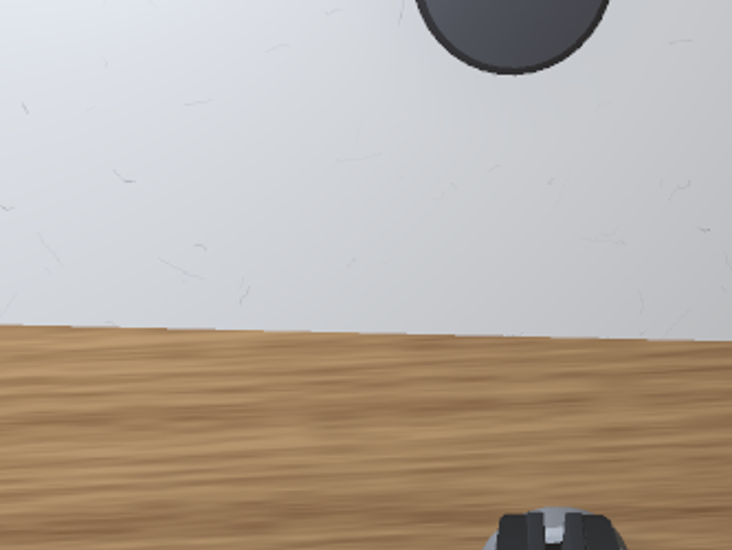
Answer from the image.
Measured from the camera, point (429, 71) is 42.4 cm away.
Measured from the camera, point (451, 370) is 48.6 cm away.
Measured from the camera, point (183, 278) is 47.3 cm away.
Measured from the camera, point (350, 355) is 48.6 cm away.
